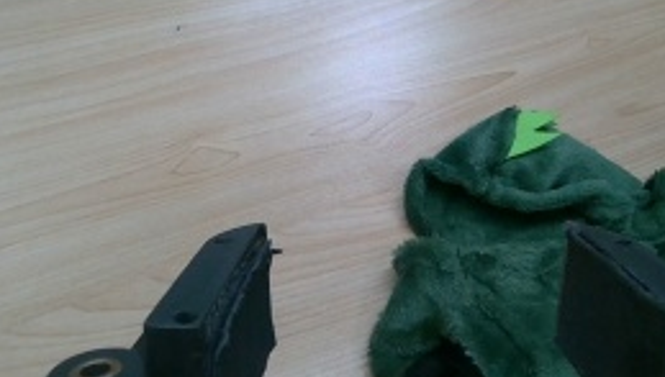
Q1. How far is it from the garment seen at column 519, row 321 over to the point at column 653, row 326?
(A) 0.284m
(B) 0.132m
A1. B

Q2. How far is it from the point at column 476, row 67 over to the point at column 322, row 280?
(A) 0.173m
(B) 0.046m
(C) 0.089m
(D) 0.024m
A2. A

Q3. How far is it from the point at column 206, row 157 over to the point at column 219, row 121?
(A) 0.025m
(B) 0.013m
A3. A

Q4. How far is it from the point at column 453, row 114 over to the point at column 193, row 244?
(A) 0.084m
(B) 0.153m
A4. B

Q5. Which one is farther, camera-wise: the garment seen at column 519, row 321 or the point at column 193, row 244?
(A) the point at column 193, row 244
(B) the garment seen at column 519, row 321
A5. A

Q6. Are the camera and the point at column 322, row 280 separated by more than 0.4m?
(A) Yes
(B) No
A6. B

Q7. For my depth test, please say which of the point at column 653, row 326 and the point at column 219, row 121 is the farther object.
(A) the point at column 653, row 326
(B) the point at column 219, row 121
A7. B

